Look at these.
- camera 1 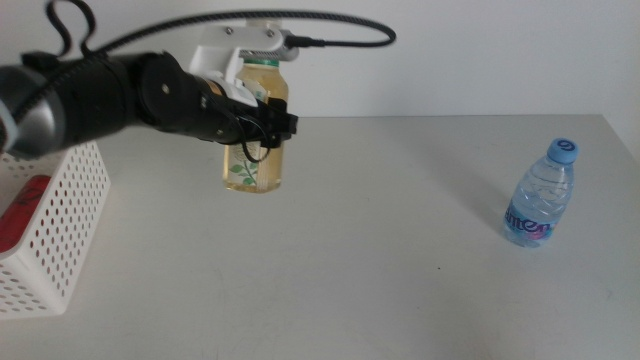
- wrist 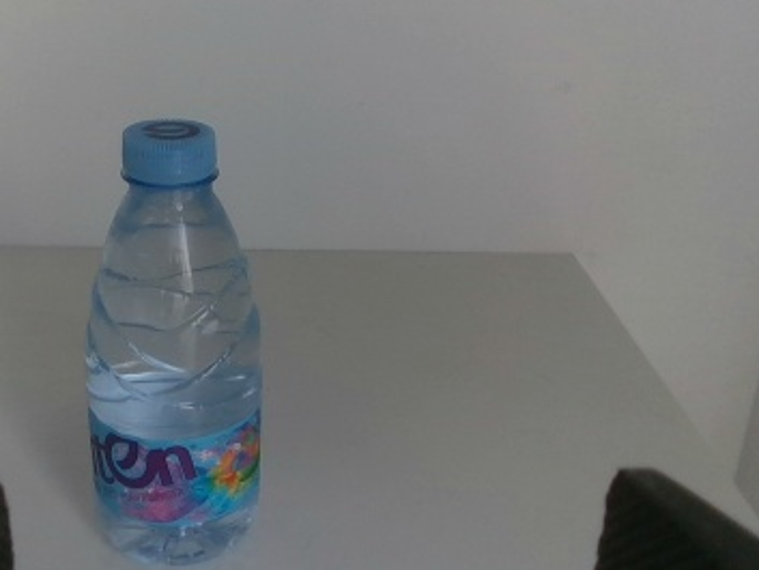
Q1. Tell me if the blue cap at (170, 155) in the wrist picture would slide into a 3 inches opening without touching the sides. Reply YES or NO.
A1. YES

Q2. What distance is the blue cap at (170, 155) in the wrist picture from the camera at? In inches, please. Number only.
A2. 12.6

